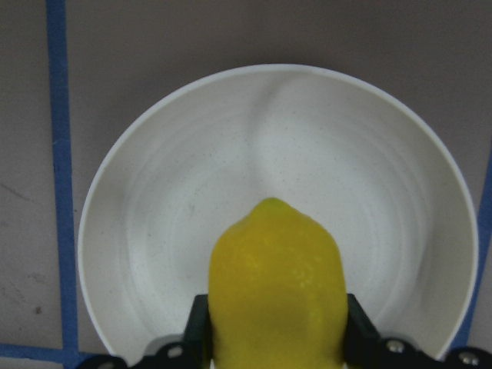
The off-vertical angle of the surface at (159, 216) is 77 deg.
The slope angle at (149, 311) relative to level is 50 deg.
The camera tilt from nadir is 12 deg.
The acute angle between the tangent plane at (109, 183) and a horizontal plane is 50 deg.
